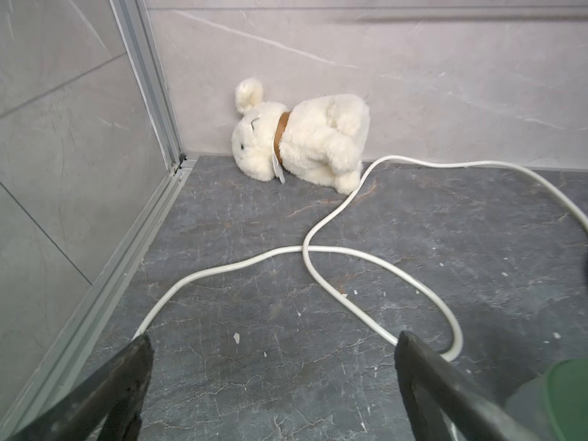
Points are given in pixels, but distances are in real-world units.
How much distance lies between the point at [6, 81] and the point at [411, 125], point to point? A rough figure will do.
The distance is about 57 cm.
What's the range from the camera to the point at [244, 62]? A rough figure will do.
About 42 cm.
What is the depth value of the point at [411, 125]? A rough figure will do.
It's 48 cm away.
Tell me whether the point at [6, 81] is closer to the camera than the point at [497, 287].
yes
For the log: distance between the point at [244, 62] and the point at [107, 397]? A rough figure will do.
They're about 46 cm apart.
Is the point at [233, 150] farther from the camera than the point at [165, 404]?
yes
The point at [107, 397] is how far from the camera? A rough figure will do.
Depth: 7 cm.
